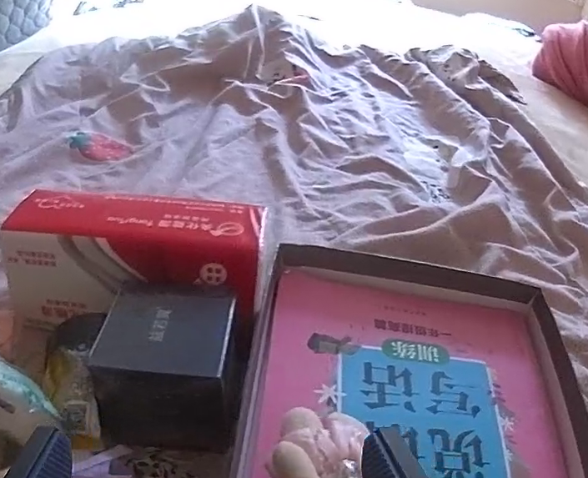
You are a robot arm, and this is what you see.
From where the picture was taken, the surface at (490, 77) is about 36.6 inches away.
Going straight from the surface at (483, 126) to the surface at (484, 125) covers 0.2 inches.
The direct distance between the surface at (128, 63) and the surface at (490, 77) works out to 26.3 inches.
From the surface at (93, 127) to the surface at (235, 410) it is 17.4 inches.
Of the surface at (235, 410) and the surface at (483, 126), the more distant from the viewpoint is the surface at (483, 126).
Measured from the camera, the farther of the surface at (55, 32) and the surface at (128, 63) is the surface at (55, 32).
From the viewpoint of this photo, the surface at (93, 127) is 23.4 inches away.
In camera coordinates, the surface at (484, 125) has a depth of 26.6 inches.
